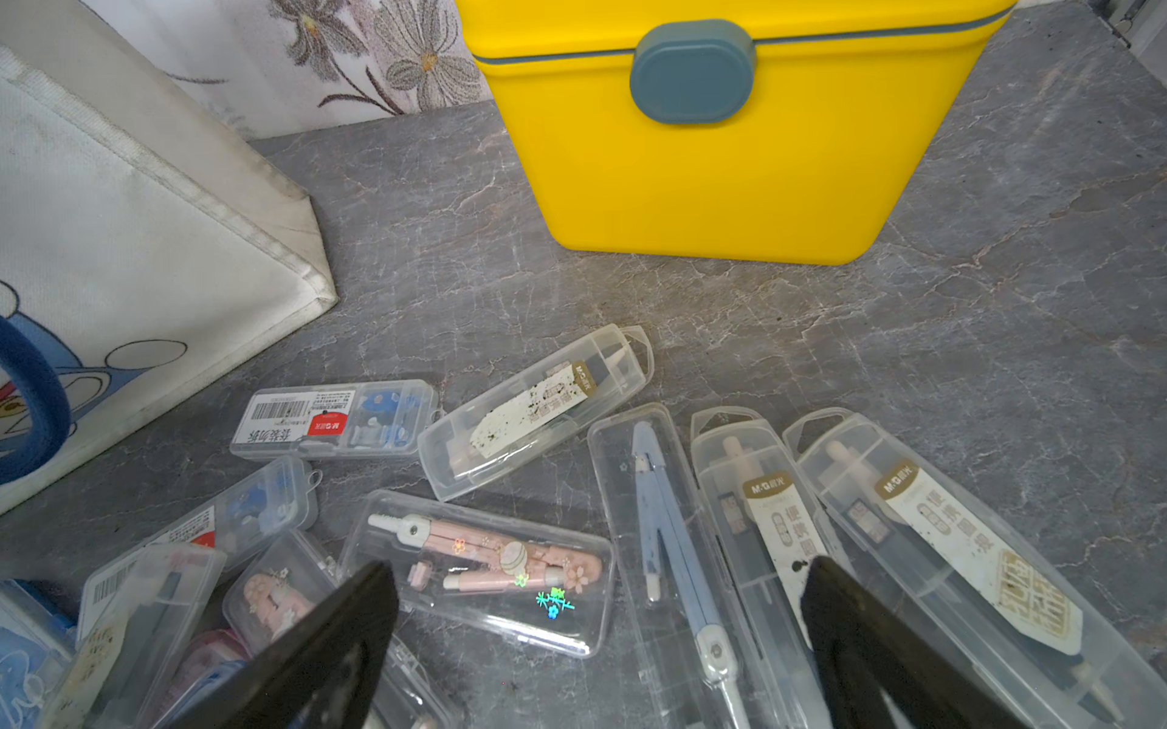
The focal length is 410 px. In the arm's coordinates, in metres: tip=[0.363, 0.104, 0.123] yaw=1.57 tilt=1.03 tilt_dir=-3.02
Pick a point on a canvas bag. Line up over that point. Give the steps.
Canvas bag: pixel (164, 266)
Spot straight below the gripper: (644, 607)
Error right in the picture ≈ -0.258 m
Error up in the picture ≈ 0.157 m
Picture right, in the arm's axes = (cos(yaw), sin(yaw)) = (cos(1.57), sin(1.57)) = (0.001, 1.000)
Picture up, in the arm's axes = (-sin(yaw), cos(yaw)) = (-1.000, 0.001)
Move = error right × picture right + error up × picture up = -0.258 × (0.001, 1.000) + 0.157 × (-1.000, 0.001) = (-0.157, -0.258) m
Goal = tip + move = (0.363, 0.104) + (-0.157, -0.258) = (0.206, -0.154) m
Distance to move = √((-0.157)² + (-0.258)²) = 0.302 m
Lined up before moving (within 0.02 m)? 0.302 ≥ 0.02, so no
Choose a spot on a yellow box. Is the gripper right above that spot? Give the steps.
Yellow box: pixel (780, 183)
Spot straight below the gripper: (644, 607)
Error right in the picture ≈ 0.084 m
Error up in the picture ≈ 0.166 m
Picture right, in the arm's axes = (cos(yaw), sin(yaw)) = (cos(1.57), sin(1.57)) = (0.001, 1.000)
Picture up, in the arm's axes = (-sin(yaw), cos(yaw)) = (-1.000, 0.001)
Move = error right × picture right + error up × picture up = 0.084 × (0.001, 1.000) + 0.166 × (-1.000, 0.001) = (-0.166, 0.084) m
Goal = tip + move = (0.363, 0.104) + (-0.166, 0.084) = (0.197, 0.188) m
Distance to move = √((-0.166)² + 0.084²) = 0.186 m
Lined up (within 0.02 m)? 0.186 ≥ 0.02, so no
